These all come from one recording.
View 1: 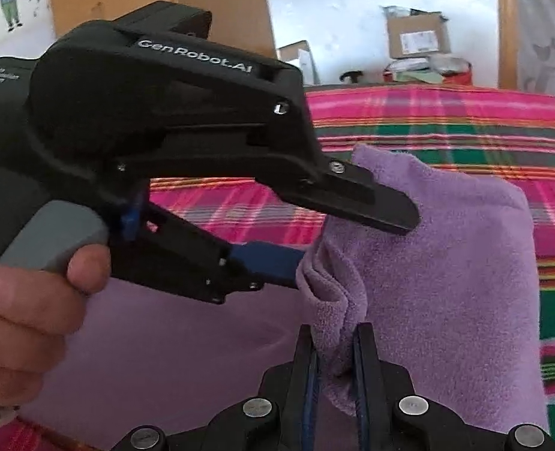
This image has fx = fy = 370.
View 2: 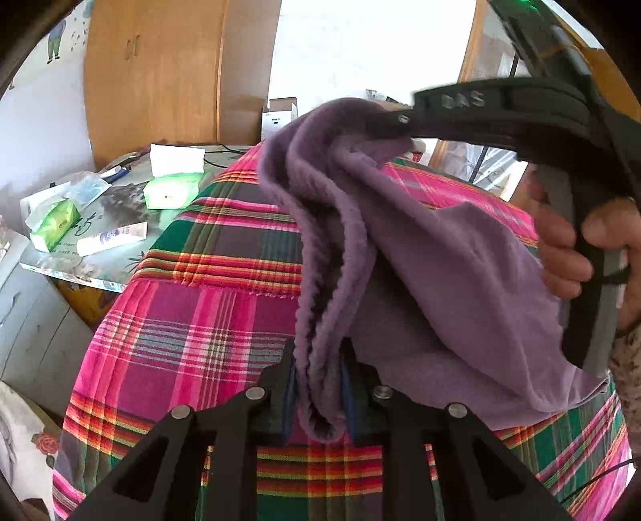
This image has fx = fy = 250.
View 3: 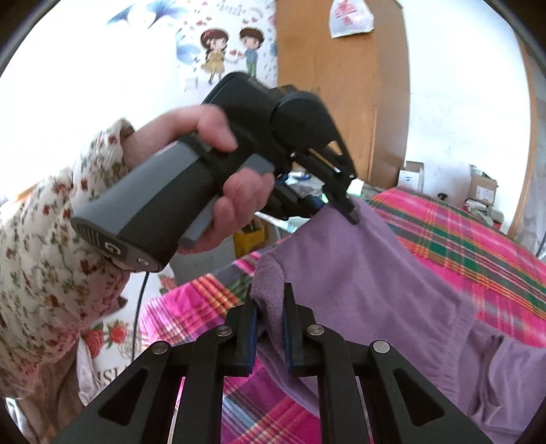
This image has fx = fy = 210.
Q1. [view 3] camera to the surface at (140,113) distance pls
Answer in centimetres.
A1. Roughly 93.0 centimeters from the viewpoint.

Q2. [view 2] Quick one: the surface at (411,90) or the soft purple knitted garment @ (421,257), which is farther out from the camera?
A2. The surface at (411,90) sits farther back.

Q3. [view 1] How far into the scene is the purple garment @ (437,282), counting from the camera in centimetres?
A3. The camera is 13.5 centimeters from the purple garment @ (437,282).

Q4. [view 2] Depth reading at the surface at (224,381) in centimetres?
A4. About 12.6 centimeters.

